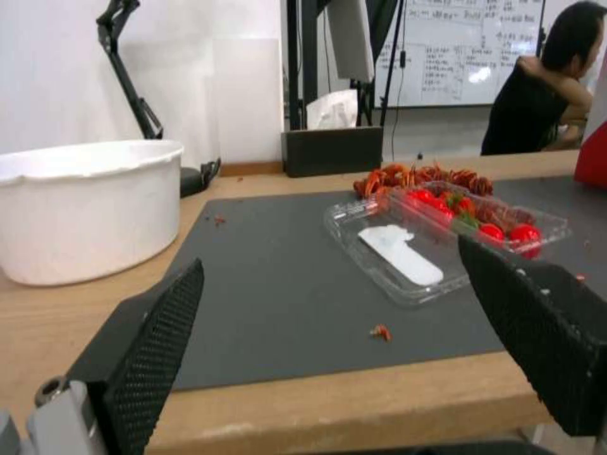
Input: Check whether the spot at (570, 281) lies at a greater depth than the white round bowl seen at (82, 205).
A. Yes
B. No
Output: B
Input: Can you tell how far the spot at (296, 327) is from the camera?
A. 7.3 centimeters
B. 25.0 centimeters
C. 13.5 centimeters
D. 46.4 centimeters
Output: B
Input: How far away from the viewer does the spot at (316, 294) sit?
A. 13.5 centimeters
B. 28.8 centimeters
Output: B
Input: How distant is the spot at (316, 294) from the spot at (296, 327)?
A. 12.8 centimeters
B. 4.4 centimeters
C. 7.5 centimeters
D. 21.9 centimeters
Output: B
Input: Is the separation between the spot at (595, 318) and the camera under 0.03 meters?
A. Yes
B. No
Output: B
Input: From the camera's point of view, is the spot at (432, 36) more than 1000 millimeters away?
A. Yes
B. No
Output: A
